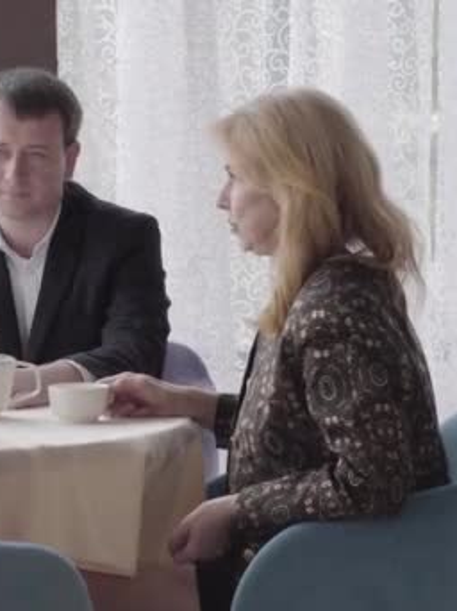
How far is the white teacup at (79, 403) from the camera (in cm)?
390.4
